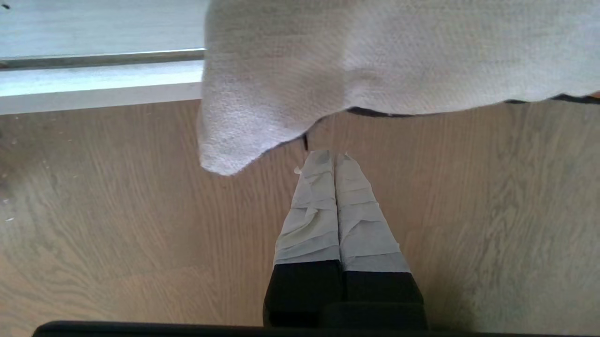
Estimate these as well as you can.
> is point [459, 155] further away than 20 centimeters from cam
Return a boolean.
True
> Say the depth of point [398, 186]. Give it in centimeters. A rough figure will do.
It's roughly 39 centimeters from the lens.
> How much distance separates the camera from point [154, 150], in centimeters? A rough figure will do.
The depth is 30 centimeters.
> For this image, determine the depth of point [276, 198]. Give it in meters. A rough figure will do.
Approximately 0.36 meters.
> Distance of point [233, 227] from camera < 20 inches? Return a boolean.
True
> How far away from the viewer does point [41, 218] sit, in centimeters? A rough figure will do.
31 centimeters.
